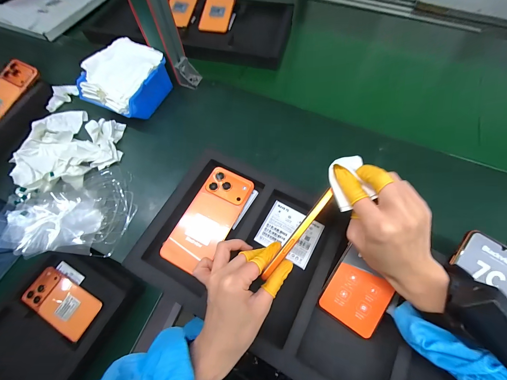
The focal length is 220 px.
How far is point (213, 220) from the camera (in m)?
0.338
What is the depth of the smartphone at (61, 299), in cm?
46.0
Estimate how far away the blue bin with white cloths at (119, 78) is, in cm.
43.1
